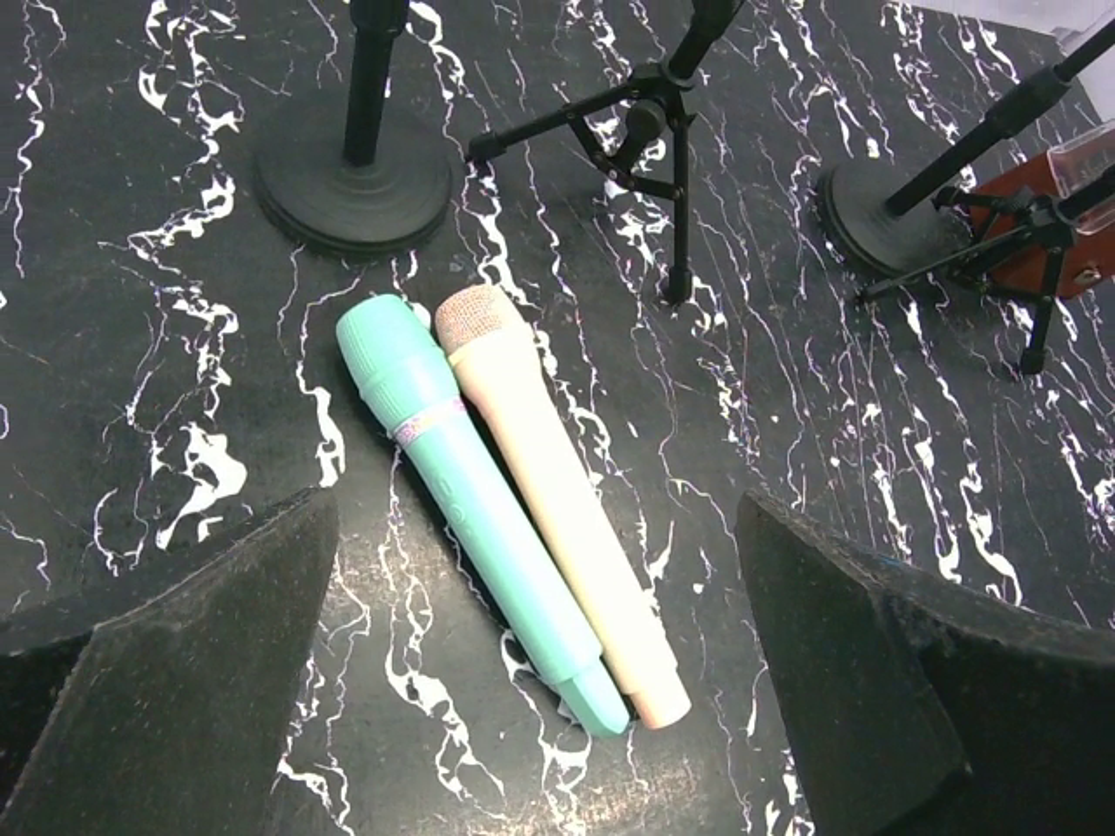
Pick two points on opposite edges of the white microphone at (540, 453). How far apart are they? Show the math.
Physical size ≈ 23.0 cm
Edge pixels: (464, 291), (668, 723)
Size in the image = sqrt((668 - 464)^2 + (723 - 291)^2) = 478 px
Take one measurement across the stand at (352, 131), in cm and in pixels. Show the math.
Physical size ≈ 9.3 cm
Edge pixels: (257, 156), (412, 116)
Size in the image = sqrt((412 - 257)^2 + (156 - 116)^2) = 160 px
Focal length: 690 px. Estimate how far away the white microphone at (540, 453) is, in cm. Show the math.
Distance from the camera = focal length * physical size / size in the image = 690 * 23.0 / 478 = 33.2 cm
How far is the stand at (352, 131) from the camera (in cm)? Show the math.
Distance from the camera = focal length * physical size / size in the image = 690 * 9.3 / 160 = 40.1 cm
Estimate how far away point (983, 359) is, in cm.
52.0
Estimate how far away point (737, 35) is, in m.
0.56
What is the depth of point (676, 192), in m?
0.40
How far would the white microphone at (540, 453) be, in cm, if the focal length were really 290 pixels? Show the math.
Distance from the camera = focal length * physical size / size in the image = 290 * 23.0 / 478 = 14.0 cm
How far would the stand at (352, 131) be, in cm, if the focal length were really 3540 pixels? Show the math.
Distance from the camera = focal length * physical size / size in the image = 3540 * 9.3 / 160 = 205.8 cm
